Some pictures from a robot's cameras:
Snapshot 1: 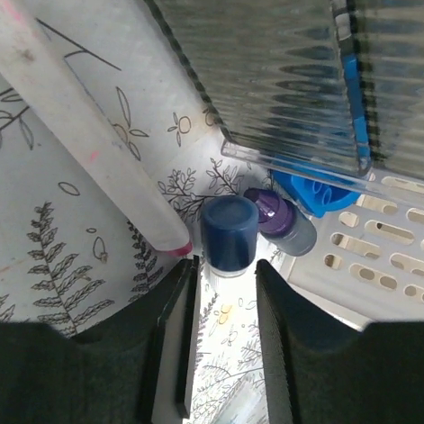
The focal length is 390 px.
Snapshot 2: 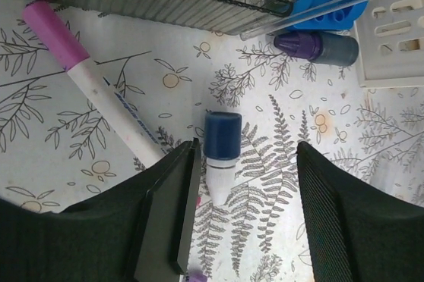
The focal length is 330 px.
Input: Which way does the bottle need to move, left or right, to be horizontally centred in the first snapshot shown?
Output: left
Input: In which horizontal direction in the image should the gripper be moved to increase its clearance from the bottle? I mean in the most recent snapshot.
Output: left
